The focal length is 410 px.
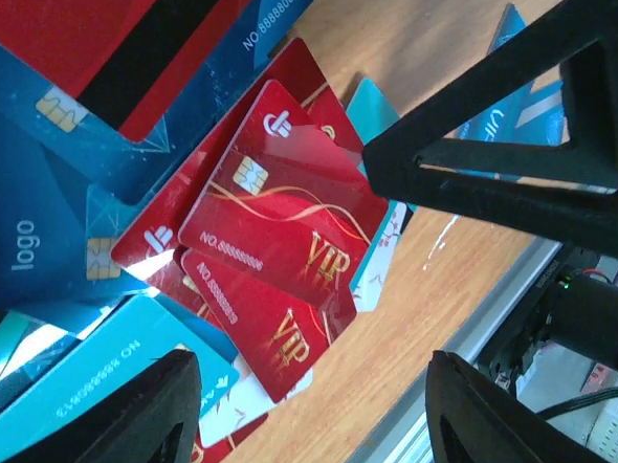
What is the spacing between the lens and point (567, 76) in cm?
13.1

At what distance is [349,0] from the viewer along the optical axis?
0.138 metres

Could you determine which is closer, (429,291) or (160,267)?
(160,267)

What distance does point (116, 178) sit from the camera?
10.1 centimetres

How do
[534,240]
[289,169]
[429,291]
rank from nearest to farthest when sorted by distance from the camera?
[289,169] < [429,291] < [534,240]

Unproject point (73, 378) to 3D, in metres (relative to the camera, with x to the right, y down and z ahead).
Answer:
(-0.064, 0.040, 0.110)

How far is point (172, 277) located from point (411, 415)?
0.214m

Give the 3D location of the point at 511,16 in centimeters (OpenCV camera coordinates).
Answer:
(10.2, -10.8, 20.2)

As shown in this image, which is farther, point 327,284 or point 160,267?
point 327,284

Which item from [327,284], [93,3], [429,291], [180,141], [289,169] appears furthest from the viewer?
[429,291]

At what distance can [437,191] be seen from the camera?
4.28 inches

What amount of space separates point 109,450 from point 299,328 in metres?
0.104

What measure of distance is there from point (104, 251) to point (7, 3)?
2.22 inches

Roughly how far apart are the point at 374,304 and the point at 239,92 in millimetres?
122

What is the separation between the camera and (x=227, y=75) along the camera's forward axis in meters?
0.113

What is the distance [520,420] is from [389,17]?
141 mm

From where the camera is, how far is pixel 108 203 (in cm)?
10.2

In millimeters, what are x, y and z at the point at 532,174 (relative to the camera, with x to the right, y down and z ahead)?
(81, -21, 147)

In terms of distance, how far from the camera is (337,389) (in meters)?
0.207

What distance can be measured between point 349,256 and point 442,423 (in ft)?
0.284

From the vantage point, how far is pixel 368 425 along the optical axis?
23.8 cm

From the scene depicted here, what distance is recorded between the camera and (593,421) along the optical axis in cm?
66.2

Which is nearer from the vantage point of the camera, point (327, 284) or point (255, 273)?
point (255, 273)
